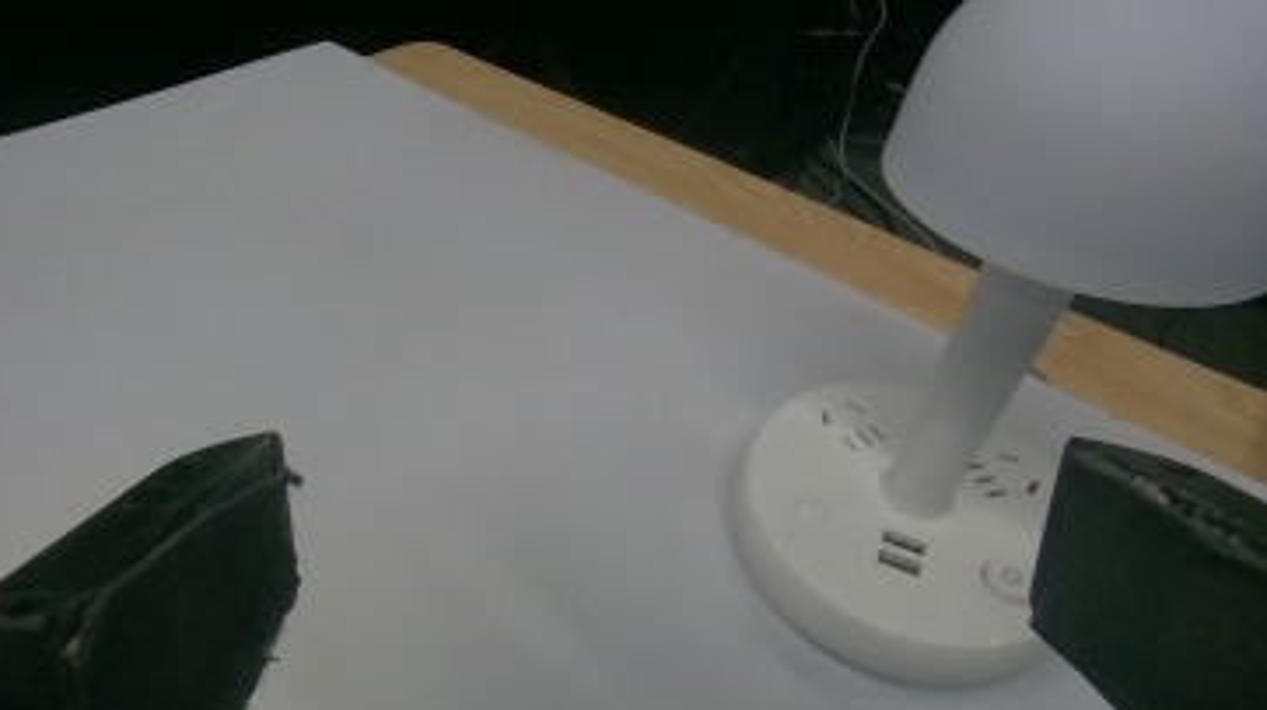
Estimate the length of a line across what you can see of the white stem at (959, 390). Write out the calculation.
Real span: about 2.1 cm
Edge pixels: (935, 378), (1001, 411)
Span in the image = sqrt((1001 - 935)^2 + (411 - 378)^2) = 74 px
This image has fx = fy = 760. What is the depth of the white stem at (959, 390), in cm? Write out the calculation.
Depth = focal length * real span / span in the image = 760 * 2.1 / 74 = 21.6 cm
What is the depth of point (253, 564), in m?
0.08
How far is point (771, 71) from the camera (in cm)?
162.4
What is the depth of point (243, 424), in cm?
31.3
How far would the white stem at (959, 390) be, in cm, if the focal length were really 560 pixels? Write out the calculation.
Depth = focal length * real span / span in the image = 560 * 2.1 / 74 = 15.9 cm
